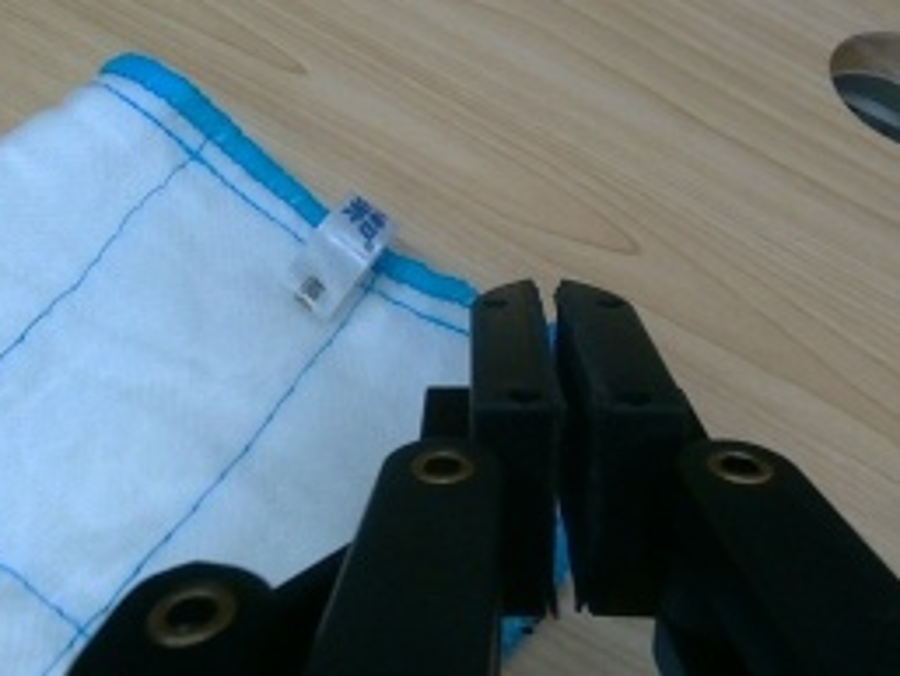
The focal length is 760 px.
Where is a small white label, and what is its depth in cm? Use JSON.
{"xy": [348, 239], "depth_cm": 14.7}
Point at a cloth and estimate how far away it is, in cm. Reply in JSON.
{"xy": [54, 411], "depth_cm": 13.9}
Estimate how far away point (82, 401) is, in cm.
14.0
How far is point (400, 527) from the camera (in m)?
0.063
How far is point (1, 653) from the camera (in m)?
0.123
